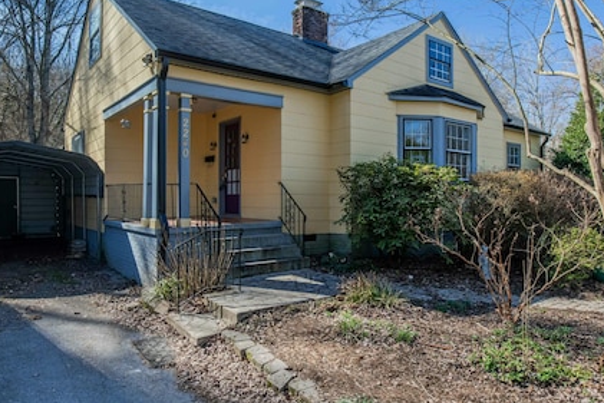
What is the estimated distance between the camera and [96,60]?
11208mm

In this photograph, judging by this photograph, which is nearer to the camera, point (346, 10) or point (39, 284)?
point (346, 10)

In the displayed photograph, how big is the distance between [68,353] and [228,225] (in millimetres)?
3804

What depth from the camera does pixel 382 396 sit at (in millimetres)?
3402

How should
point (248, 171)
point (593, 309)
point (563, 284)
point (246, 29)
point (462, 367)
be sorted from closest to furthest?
1. point (462, 367)
2. point (593, 309)
3. point (563, 284)
4. point (248, 171)
5. point (246, 29)

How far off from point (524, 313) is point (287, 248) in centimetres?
449

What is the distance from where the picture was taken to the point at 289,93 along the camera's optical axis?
9.02m

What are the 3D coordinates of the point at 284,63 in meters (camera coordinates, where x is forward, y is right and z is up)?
(9.51, -0.39, 2.94)

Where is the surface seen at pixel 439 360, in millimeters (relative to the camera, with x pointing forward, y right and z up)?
(4031, 1225, -1426)

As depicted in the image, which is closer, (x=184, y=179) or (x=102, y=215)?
(x=184, y=179)

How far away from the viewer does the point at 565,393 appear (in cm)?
341

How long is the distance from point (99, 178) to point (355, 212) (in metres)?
5.92

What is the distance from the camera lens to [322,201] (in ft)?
31.2

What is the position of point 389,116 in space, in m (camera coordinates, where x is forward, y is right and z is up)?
(10.08, 1.94, 1.89)

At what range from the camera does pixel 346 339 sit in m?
4.58

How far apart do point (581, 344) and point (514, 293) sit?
2.68 meters

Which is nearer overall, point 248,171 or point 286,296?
point 286,296

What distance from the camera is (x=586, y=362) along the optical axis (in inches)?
154

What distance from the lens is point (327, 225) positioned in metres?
9.51

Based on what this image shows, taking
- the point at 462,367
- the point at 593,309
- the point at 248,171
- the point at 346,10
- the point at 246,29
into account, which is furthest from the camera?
the point at 246,29

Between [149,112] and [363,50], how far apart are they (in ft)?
19.7

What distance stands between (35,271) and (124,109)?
3871 millimetres

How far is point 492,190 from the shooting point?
7758 millimetres
